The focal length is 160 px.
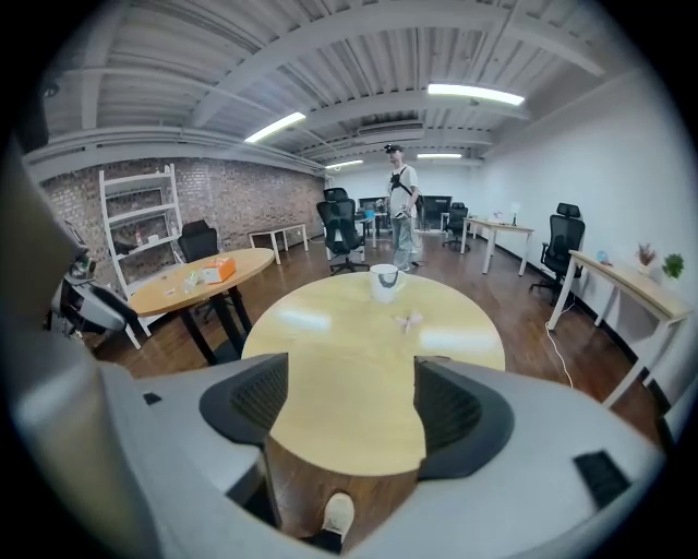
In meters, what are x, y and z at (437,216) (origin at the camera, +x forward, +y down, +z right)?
(5.194, -2.040, 3.071)

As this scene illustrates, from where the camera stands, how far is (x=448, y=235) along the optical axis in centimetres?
470.6

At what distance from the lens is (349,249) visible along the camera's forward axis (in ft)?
7.010

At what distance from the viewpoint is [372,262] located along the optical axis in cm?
291.3

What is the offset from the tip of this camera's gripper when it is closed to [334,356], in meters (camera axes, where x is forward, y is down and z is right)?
(0.179, 0.098, -0.022)

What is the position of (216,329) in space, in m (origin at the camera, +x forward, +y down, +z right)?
(1.397, 0.567, -1.397)

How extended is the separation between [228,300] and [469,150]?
7219 mm

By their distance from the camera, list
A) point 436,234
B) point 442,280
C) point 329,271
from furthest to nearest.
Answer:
point 436,234
point 329,271
point 442,280

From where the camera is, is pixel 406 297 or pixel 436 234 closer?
pixel 406 297

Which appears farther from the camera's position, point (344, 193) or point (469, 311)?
point (344, 193)

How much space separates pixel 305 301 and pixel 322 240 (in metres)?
4.979

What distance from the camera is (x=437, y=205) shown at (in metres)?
5.037

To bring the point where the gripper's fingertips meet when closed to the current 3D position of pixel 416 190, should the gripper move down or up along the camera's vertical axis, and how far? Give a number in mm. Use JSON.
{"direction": "up", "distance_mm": 1058}

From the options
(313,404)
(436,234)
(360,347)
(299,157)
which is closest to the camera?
(313,404)

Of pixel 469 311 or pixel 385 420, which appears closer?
pixel 385 420

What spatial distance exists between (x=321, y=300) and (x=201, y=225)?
224.0cm

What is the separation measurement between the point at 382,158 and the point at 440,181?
2.068 m

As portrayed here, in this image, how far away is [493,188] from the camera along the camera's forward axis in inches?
124.66

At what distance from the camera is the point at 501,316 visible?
1.243 metres

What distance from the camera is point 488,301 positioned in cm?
148.5

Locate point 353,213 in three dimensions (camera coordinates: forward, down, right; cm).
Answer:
(194.8, -75.5, 4.6)

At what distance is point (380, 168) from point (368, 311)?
5958mm

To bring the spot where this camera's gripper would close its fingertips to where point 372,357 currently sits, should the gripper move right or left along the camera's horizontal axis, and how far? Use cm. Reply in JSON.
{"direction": "right", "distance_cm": 4.7}

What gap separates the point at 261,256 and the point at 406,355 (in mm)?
992

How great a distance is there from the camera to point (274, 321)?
0.392 meters

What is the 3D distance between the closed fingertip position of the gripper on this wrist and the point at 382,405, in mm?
166

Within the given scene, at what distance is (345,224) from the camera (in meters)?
2.023
